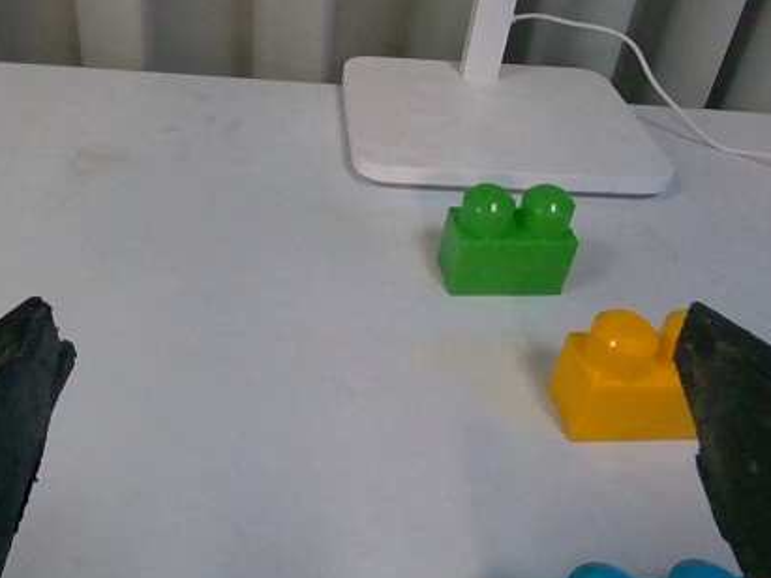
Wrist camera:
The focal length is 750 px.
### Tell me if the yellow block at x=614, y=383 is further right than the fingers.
Yes

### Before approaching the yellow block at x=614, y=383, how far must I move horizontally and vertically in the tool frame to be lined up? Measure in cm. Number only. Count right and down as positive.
[12.4, 15.8]

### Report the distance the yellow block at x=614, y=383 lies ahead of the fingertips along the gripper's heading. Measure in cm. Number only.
14.8

